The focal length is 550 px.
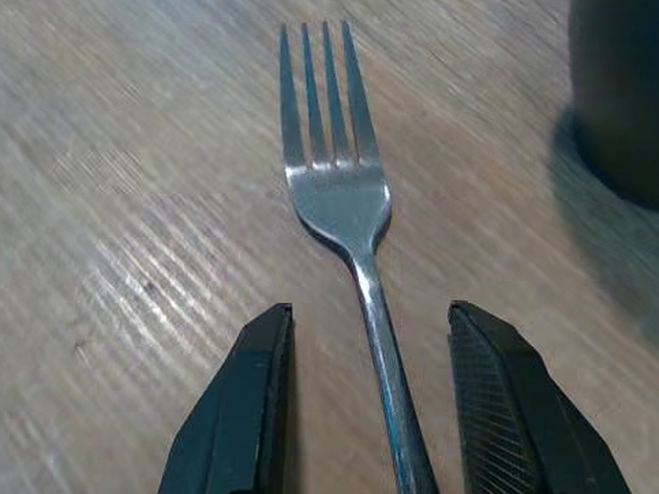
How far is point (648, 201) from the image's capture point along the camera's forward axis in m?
0.129

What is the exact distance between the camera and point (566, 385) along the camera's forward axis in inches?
4.37

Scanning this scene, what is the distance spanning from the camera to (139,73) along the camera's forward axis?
144mm

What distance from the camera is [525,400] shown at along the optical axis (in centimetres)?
7.8

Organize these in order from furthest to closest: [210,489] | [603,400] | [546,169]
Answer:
[546,169], [603,400], [210,489]

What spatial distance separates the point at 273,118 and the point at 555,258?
2.99 inches

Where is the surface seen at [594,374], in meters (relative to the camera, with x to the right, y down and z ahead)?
(0.054, 0.026, 0.113)

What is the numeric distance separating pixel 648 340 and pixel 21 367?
5.04 inches

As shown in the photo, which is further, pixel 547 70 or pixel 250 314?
pixel 547 70

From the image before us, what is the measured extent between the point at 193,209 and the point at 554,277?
8.3cm

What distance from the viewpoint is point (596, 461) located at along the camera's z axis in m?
0.071

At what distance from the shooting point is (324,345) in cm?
11.1

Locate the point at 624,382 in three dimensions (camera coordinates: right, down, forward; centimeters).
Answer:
(6.0, 2.8, 11.3)

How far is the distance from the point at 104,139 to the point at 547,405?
112 mm

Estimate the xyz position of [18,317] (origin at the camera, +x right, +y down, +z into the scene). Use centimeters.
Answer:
(-6.3, 1.4, 10.8)

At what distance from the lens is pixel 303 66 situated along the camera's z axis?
0.149 m

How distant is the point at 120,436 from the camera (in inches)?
3.90

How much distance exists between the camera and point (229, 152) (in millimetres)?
133

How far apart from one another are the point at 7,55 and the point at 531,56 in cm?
14.5

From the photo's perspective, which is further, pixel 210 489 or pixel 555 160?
pixel 555 160

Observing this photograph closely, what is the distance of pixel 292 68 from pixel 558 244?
0.081 metres

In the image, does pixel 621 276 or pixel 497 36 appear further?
pixel 497 36

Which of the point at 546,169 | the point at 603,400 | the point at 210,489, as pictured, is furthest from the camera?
the point at 546,169
